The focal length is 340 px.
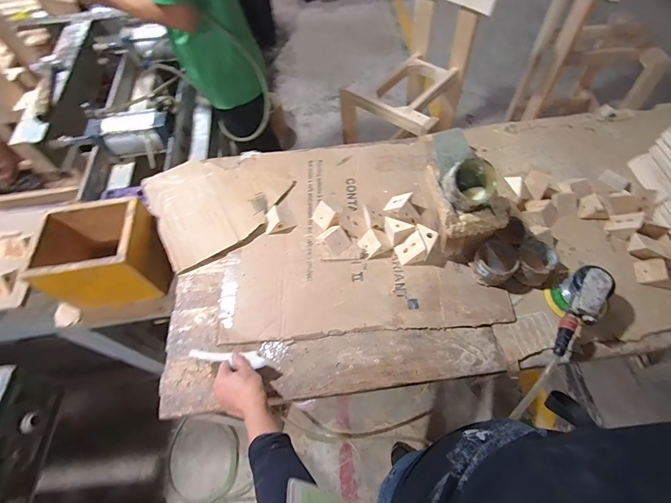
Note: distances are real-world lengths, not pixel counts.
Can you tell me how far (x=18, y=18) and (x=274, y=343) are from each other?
1.727m

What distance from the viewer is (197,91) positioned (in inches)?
48.24

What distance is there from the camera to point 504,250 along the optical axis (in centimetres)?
68.9

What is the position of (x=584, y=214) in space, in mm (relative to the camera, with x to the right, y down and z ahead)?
(576, -84, 757)

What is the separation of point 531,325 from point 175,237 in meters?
0.794

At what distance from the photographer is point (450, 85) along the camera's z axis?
5.094 feet

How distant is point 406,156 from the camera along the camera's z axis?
3.014 ft

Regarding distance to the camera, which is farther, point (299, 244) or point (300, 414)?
point (300, 414)

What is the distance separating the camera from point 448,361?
0.629 meters

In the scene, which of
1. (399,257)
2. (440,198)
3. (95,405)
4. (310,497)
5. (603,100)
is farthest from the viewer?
(603,100)

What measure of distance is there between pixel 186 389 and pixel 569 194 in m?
0.914

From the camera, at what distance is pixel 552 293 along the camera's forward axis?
0.661 metres

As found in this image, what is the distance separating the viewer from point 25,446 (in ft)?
2.785

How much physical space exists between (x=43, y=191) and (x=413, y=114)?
1530 mm

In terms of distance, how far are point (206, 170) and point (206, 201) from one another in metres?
0.105

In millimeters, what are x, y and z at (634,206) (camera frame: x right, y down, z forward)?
(665, -100, 722)

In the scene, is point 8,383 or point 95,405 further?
point 95,405

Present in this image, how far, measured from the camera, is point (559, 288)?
66.6 cm

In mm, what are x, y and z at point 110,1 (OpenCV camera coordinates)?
(-527, -589, 881)

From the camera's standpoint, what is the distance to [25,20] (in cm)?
143.5

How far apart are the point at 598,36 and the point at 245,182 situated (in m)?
1.819

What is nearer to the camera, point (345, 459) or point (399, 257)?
point (399, 257)

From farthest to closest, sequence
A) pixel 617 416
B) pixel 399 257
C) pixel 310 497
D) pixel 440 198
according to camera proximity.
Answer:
1. pixel 617 416
2. pixel 399 257
3. pixel 440 198
4. pixel 310 497
